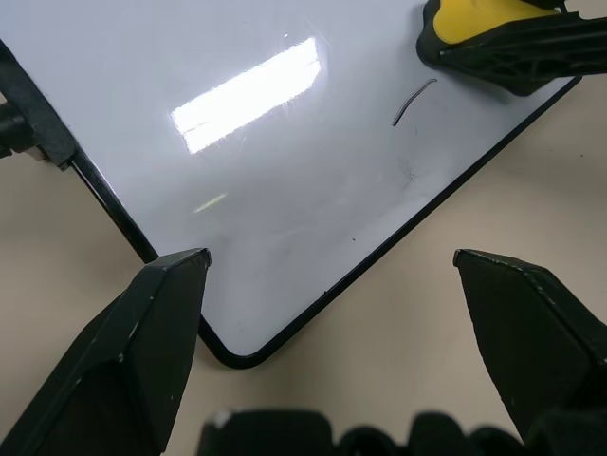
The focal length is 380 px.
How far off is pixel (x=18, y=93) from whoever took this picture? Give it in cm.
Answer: around 10.9 cm
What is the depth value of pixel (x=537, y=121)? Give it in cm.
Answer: around 21.9 cm
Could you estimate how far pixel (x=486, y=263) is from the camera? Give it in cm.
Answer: around 9.0 cm
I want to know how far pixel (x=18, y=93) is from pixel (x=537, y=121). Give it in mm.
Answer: around 251 mm
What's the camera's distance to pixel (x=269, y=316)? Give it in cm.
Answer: around 14.2 cm
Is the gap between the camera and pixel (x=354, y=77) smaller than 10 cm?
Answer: no
